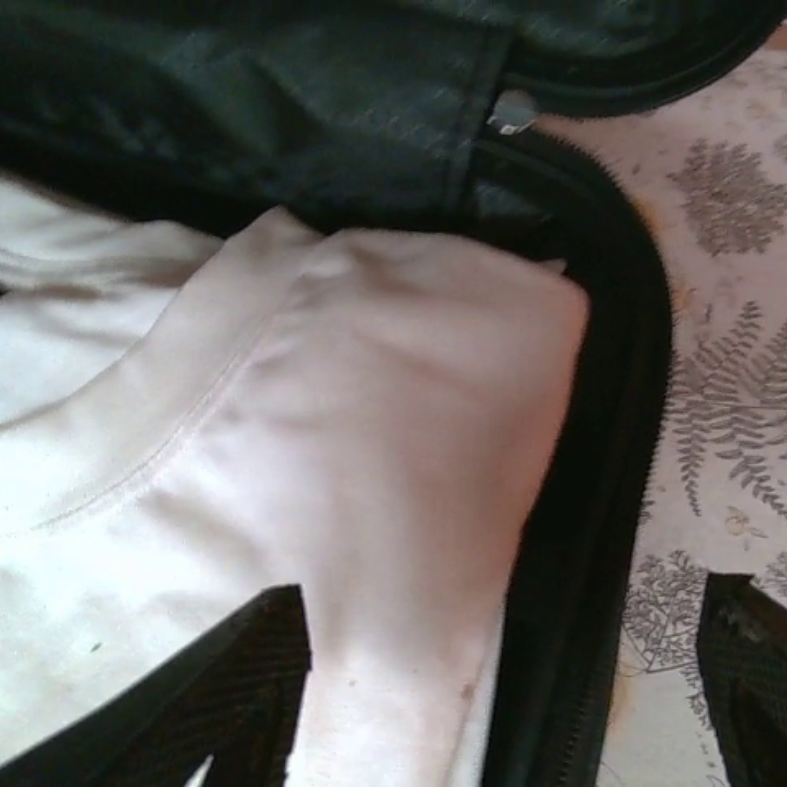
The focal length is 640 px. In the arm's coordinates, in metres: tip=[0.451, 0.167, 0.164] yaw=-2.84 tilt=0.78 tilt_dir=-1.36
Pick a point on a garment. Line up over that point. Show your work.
Garment: pixel (333, 417)
Where the gripper would land: (483, 610)
Error right in the image ≈ -0.034 m
Error up in the image ≈ 0.044 m
Image right, in the arm's axes = (cos(yaw), sin(yaw)) = (cos(-2.84), sin(-2.84)) = (-0.955, -0.297)
Image up, in the arm's axes = (-sin(yaw), cos(yaw)) = (0.297, -0.955)
Move = error right × image right + error up × image up = -0.034 × (-0.955, -0.297) + 0.044 × (0.297, -0.955) = (0.046, -0.032) m
Target = tip + move = (0.451, 0.167) + (0.046, -0.032) = (0.497, 0.135) m
Length of the move = √(0.046² + (-0.032)²) = 0.056 m
Already lined up (within 0.02 m)? 0.056 ≥ 0.02, so no
